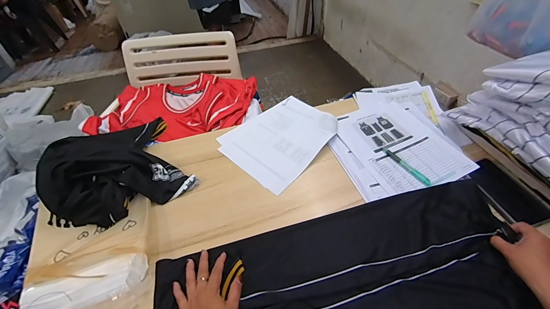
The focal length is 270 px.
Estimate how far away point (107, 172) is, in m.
0.58
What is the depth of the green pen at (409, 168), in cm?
63.6
